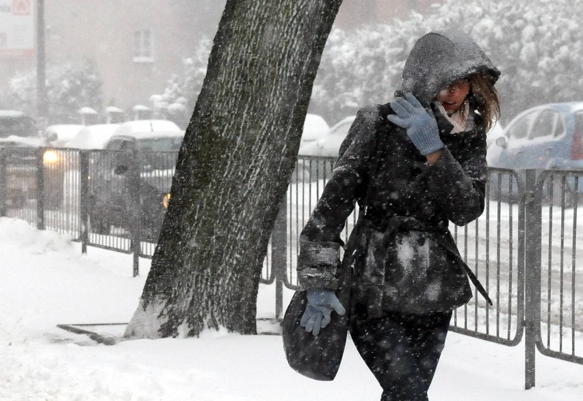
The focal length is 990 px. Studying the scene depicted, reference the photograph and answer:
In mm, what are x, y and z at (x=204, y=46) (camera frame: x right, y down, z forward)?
(-3670, -6476, 41719)

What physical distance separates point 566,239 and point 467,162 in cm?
247

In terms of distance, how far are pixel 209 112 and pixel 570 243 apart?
7.65 ft

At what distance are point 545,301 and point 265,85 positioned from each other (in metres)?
2.14

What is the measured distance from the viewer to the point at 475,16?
2814 centimetres

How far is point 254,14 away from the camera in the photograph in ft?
20.1

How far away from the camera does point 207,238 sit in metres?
6.36

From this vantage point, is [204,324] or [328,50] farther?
[328,50]

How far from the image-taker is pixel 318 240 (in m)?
3.40

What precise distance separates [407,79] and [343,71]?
99.2 feet

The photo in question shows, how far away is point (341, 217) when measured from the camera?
3404 millimetres

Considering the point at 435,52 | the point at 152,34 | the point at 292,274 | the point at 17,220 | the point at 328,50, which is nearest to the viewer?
the point at 435,52

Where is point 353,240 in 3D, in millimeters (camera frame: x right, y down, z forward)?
(217, 139, 3469)

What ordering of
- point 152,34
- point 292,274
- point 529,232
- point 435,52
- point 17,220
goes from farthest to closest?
point 152,34
point 17,220
point 292,274
point 529,232
point 435,52

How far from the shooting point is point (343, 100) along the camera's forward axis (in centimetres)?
3403

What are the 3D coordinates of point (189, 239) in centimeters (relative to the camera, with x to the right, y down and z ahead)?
(-66, 25, 637)

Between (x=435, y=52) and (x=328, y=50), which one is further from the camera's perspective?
(x=328, y=50)

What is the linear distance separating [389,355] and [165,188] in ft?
22.9

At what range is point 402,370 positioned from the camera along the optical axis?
334cm

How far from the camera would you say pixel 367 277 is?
11.0 ft

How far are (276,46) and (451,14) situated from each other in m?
24.1

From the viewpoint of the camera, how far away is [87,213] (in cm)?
1173

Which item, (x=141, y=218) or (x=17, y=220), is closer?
(x=141, y=218)
